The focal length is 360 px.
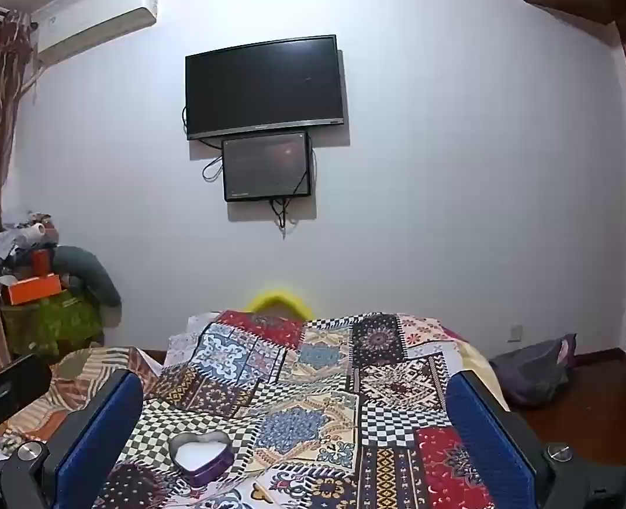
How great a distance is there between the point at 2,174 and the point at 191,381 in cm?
207.6

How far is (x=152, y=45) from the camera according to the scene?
1569mm

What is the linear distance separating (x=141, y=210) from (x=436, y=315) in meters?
1.570

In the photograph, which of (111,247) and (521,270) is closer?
(521,270)

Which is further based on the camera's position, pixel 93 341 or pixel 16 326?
pixel 93 341

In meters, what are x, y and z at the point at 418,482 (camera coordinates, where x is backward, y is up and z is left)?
(-0.385, -0.291, -0.141)

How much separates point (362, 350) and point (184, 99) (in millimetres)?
1444

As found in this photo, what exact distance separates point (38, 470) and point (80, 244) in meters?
2.127

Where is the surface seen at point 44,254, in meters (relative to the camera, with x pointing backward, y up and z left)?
(-1.370, 0.016, 1.264)

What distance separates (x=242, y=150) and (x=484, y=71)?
122.9 centimetres

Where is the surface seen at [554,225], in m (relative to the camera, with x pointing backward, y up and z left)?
(-1.528, 0.161, -1.225)

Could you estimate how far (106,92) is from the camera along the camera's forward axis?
64.11 inches

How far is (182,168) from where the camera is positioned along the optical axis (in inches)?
65.26

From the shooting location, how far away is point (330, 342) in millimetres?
998

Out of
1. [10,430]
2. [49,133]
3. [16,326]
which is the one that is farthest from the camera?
[49,133]

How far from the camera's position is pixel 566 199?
150.1 cm

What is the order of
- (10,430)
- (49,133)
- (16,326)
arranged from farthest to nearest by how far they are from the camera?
1. (49,133)
2. (16,326)
3. (10,430)

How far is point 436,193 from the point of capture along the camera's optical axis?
1572mm

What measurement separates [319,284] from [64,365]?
1.178m

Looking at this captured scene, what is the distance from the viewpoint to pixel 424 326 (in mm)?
956

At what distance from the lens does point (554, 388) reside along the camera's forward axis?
1.295 meters

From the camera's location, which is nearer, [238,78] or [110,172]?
[238,78]

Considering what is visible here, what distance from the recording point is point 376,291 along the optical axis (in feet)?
5.473
